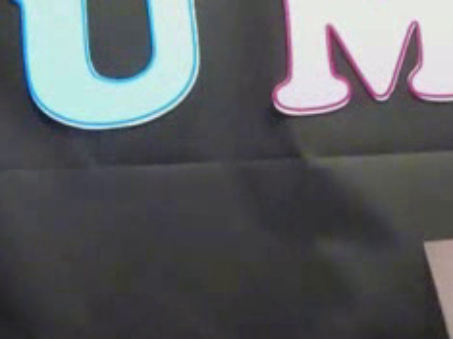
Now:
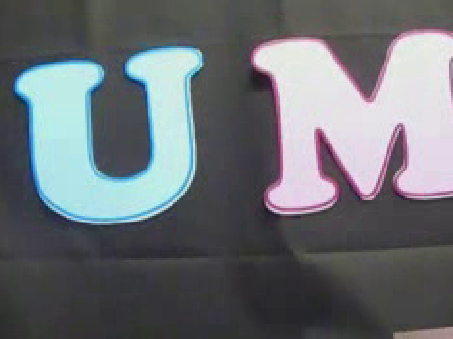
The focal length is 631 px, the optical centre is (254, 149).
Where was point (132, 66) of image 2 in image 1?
out of view
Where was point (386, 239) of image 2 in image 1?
[400, 143]
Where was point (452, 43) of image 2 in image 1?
out of view
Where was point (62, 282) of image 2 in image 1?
[60, 193]
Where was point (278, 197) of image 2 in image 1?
[287, 96]
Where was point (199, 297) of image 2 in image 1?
[205, 206]
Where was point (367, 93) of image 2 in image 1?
out of view
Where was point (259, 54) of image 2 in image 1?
out of view
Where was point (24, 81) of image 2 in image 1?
out of view
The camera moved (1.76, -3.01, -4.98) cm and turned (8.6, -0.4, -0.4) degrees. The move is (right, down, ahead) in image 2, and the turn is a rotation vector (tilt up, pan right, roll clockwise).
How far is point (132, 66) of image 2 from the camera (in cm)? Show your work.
Match in image 1: out of view, so can't triangulate
Estimated depth ≈ 101.5 cm
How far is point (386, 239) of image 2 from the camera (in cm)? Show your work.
Match in image 1: (400, 143)
Lens distortion: too large to triangulate
Estimated depth ≈ 94.5 cm
